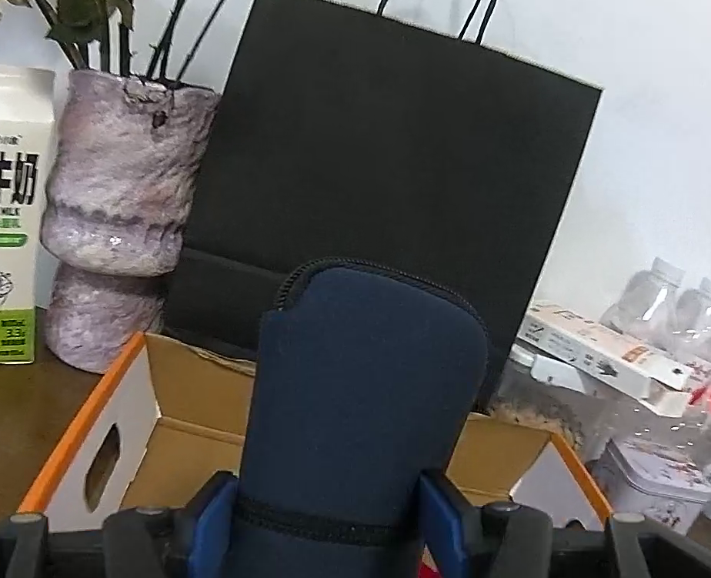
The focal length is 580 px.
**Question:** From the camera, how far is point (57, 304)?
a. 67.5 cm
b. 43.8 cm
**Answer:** b

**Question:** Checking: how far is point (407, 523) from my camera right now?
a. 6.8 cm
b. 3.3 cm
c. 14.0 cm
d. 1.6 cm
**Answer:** c

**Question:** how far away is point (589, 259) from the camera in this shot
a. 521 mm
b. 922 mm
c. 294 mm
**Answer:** a

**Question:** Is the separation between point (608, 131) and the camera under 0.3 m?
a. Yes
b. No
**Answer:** b

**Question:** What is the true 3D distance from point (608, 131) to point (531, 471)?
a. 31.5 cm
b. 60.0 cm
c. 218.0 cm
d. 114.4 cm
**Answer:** a

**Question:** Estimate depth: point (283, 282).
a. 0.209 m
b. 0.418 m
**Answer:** b

